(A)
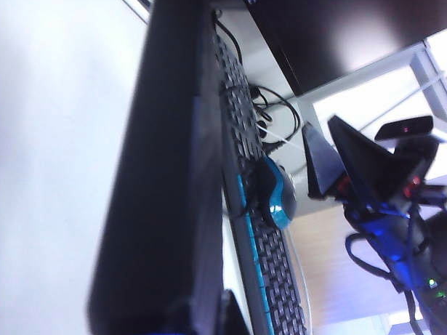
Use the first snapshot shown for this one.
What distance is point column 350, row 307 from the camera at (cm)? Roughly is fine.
Approx. 59 centimeters
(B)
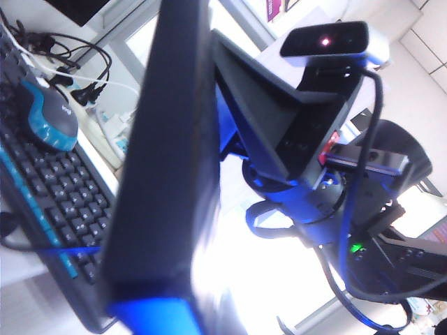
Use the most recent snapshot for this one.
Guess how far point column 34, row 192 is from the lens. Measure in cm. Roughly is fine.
Approx. 27 centimeters
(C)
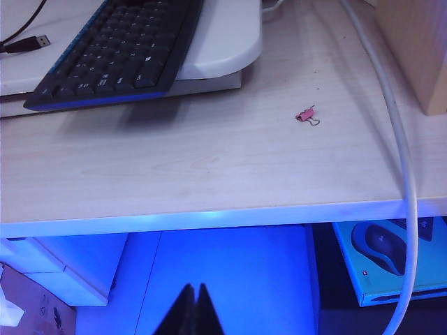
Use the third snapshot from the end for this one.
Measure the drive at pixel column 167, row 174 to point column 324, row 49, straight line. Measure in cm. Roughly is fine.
Approx. 51 centimeters
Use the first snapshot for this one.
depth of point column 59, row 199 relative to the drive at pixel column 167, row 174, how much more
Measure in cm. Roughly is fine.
Approx. 11 centimeters
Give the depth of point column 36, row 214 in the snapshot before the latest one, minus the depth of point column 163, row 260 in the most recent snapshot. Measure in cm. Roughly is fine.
-83 centimeters
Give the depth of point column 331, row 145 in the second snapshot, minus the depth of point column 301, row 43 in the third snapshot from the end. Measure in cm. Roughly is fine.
-30 centimeters
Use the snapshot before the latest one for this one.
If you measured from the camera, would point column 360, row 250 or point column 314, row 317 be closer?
Point column 360, row 250
